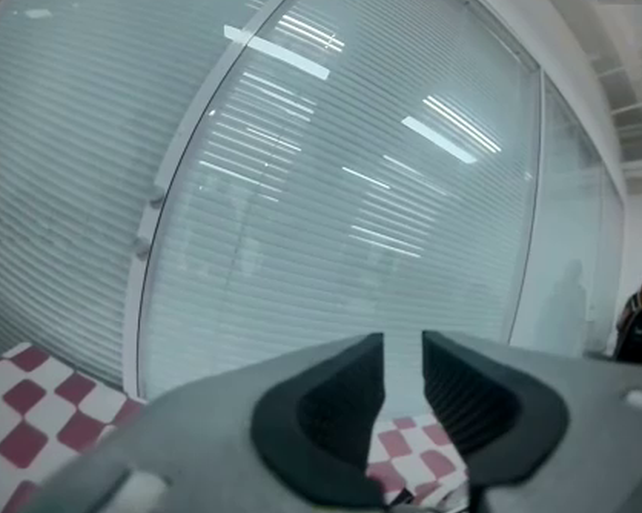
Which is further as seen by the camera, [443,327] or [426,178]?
[443,327]

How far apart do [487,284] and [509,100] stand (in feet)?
2.68

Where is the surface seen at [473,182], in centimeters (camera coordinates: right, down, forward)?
(49.3, -24.0, 61.9)

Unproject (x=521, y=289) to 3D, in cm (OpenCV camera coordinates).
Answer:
(80.8, 17.0, 73.1)

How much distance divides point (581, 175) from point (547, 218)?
72.1 cm

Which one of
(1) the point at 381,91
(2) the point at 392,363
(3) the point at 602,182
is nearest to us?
(1) the point at 381,91

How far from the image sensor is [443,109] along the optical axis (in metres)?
0.57

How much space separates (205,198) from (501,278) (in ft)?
3.12

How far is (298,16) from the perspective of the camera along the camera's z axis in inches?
17.44

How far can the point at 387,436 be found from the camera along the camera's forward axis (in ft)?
1.75

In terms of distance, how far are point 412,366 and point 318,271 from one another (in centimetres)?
40.7

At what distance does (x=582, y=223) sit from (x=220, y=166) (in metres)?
1.92

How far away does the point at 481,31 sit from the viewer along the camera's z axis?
1.872ft

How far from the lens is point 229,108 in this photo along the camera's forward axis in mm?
453

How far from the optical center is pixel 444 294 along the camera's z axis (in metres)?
0.63

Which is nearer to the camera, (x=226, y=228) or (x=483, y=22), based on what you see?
(x=226, y=228)

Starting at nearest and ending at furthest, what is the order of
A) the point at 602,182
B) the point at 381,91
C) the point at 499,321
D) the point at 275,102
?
the point at 275,102 < the point at 381,91 < the point at 499,321 < the point at 602,182

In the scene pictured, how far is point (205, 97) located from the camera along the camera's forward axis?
43.3 centimetres

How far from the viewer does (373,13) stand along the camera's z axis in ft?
1.57

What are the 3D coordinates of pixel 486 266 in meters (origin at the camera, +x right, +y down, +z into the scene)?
(0.558, 0.051, 0.666)

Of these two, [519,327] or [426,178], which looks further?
[519,327]

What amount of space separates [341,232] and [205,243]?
0.965 ft

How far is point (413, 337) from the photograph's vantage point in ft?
2.03
